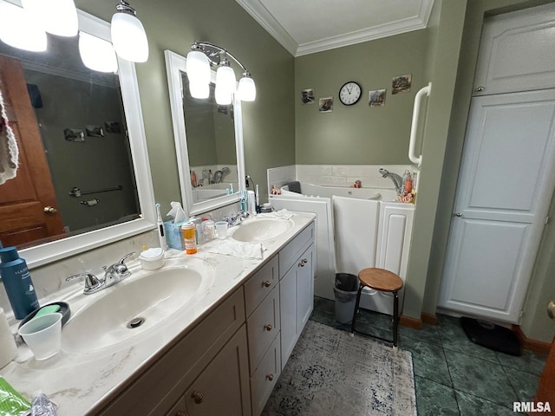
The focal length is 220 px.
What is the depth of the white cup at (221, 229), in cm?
132.2
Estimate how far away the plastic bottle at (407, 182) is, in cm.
193.5
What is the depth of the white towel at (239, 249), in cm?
110.1
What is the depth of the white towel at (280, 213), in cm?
172.2
